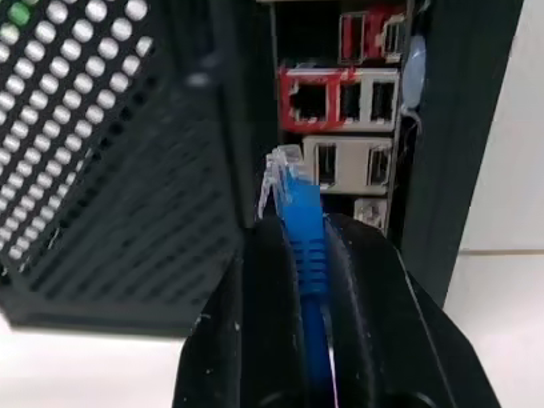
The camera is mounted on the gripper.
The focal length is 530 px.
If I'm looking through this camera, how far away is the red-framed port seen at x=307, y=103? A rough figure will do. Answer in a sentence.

The camera is 15 cm from the red-framed port seen at x=307, y=103.

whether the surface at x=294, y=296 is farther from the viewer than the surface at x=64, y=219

No.

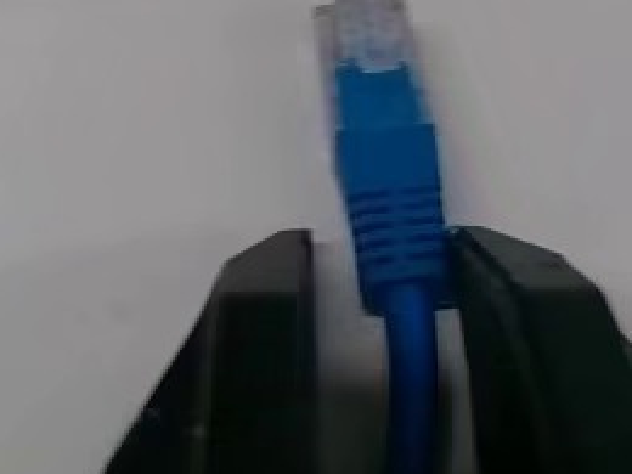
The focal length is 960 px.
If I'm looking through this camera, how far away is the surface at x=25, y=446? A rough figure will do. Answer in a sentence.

The camera is 10 cm from the surface at x=25, y=446.

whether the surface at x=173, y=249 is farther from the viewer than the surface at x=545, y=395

Yes.

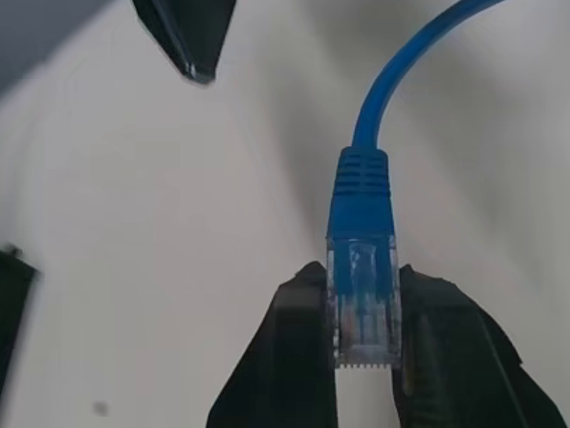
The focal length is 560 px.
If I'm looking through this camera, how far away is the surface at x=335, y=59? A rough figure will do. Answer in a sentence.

The camera is 26 cm from the surface at x=335, y=59.

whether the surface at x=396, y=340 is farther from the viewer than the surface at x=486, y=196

No.

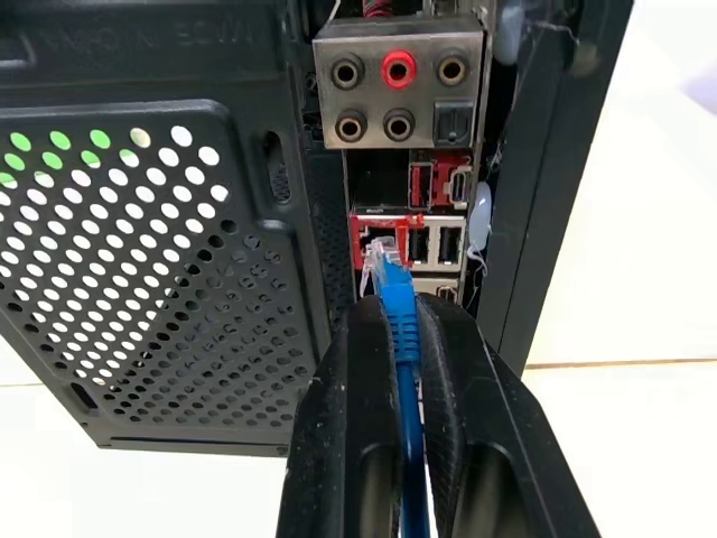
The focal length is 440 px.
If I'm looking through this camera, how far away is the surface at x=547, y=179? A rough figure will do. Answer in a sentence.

The camera is 11 cm from the surface at x=547, y=179.

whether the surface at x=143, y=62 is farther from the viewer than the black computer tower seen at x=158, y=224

No.

